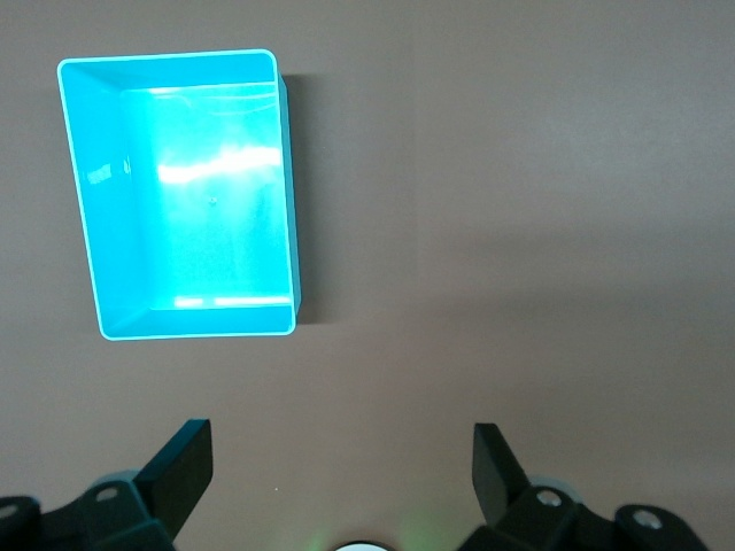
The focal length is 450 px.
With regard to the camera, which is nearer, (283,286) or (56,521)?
(56,521)

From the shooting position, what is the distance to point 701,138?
58.1 cm

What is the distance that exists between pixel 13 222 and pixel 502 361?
0.714 metres

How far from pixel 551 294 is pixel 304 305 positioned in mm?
348

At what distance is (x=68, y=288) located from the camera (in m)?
0.628

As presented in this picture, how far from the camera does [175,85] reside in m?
0.568

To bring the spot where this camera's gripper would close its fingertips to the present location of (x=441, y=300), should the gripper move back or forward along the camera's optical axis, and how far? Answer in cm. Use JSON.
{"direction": "forward", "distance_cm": 46.2}

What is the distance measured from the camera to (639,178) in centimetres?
59.2

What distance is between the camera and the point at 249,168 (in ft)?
1.949

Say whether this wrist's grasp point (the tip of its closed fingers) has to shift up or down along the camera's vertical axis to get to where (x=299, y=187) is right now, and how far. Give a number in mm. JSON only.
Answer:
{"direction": "up", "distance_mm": 187}

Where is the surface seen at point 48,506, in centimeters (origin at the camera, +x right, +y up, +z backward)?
(-50.8, -35.7, -69.7)

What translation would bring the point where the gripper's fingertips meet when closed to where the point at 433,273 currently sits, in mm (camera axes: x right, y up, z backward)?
(97, 72, -455)

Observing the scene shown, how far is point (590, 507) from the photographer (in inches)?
27.17

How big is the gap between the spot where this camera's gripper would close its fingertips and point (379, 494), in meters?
0.590

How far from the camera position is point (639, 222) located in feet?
1.979

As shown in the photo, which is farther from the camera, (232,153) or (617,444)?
(617,444)

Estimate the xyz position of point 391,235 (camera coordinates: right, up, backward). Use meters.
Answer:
(0.027, 0.061, -0.610)

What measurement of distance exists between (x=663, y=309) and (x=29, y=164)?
899mm

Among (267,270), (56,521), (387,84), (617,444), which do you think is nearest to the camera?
(56,521)

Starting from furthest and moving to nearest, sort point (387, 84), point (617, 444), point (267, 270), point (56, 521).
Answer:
point (617, 444) → point (267, 270) → point (387, 84) → point (56, 521)

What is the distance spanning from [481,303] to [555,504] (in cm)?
53.7

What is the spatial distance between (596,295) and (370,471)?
1.386 ft

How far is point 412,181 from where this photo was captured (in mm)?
595

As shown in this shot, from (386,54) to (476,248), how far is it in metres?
0.278

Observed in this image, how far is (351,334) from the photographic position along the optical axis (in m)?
0.638

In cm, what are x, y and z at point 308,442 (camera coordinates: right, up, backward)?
(-9.5, -24.5, -67.2)

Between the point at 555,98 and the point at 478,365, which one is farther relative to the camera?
the point at 478,365
